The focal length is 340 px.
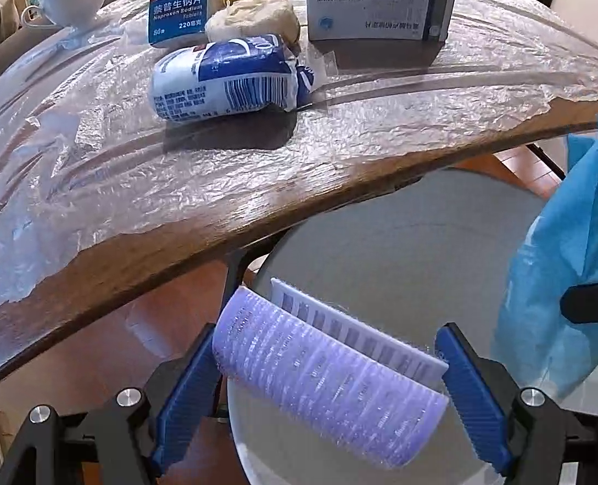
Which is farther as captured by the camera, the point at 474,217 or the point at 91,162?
the point at 474,217

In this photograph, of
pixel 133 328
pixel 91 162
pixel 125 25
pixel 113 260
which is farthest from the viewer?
pixel 133 328

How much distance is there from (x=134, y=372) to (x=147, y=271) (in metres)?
0.769

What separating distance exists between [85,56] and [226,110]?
20.3cm

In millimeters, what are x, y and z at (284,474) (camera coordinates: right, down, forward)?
(-10, 121, 147)

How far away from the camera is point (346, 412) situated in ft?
0.279

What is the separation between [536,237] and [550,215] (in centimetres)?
1.3

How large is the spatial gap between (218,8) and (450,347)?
0.800 ft

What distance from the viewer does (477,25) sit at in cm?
19.9

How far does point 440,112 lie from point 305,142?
0.226 ft

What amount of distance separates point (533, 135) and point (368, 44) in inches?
4.32

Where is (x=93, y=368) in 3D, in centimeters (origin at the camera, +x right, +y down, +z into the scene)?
(-53.9, 31.9, 71.5)

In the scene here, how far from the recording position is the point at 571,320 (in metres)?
0.116

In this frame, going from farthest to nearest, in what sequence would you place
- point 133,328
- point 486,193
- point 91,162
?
1. point 133,328
2. point 486,193
3. point 91,162

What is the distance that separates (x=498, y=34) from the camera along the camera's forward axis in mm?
193

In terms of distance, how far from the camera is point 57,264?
115mm

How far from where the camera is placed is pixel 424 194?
20.8cm

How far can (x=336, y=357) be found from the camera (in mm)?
92

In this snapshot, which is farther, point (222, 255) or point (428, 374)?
point (222, 255)

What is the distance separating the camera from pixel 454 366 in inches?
3.64

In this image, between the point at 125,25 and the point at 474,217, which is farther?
the point at 125,25

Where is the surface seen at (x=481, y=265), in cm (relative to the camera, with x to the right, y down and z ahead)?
(11.8, 1.5, 19.7)

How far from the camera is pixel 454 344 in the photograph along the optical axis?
0.096 metres
